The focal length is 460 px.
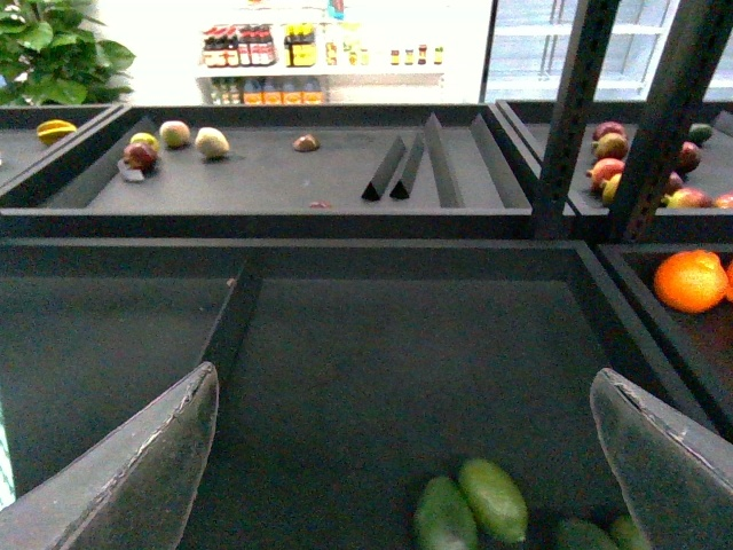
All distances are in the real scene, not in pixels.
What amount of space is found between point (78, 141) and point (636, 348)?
1.47 meters

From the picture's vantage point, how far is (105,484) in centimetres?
6.5

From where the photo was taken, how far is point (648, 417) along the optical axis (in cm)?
8.2

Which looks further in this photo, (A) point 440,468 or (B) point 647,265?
(B) point 647,265

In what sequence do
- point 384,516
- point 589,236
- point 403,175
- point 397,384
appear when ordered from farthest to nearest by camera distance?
point 403,175
point 589,236
point 397,384
point 384,516

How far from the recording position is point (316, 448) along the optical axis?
0.56 m

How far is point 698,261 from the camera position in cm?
73.3

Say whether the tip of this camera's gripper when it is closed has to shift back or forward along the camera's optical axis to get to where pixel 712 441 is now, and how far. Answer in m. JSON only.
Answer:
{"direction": "back", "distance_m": 0.026}

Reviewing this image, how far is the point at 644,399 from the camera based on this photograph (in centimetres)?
8.7

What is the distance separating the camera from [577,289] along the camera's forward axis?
78.8 centimetres

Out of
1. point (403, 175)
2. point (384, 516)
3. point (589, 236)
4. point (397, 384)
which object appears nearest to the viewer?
point (384, 516)

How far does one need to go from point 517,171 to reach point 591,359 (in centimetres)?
56.9

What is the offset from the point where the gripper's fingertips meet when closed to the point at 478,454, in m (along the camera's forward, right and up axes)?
(0.445, 0.126, -0.186)

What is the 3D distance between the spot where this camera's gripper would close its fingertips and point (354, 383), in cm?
55.8

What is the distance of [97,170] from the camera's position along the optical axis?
1.23m

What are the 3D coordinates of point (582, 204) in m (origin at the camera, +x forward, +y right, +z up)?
(0.874, 0.415, 0.147)

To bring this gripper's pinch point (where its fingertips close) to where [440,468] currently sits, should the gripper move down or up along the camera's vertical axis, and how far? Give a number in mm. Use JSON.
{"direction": "down", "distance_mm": 197}

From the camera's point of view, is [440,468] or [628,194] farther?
[628,194]

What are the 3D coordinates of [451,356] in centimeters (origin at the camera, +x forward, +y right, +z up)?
(68.5, 12.8, -11.4)

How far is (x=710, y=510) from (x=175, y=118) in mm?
1757

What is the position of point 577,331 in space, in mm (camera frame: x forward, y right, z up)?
(728, 338, -82)

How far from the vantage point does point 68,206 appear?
1086mm

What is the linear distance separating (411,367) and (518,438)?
0.575ft

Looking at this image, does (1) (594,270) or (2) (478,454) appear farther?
(1) (594,270)

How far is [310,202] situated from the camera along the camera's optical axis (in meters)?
1.08

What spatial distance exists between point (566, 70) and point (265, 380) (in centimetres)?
63.8

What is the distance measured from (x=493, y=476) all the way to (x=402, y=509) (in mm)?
104
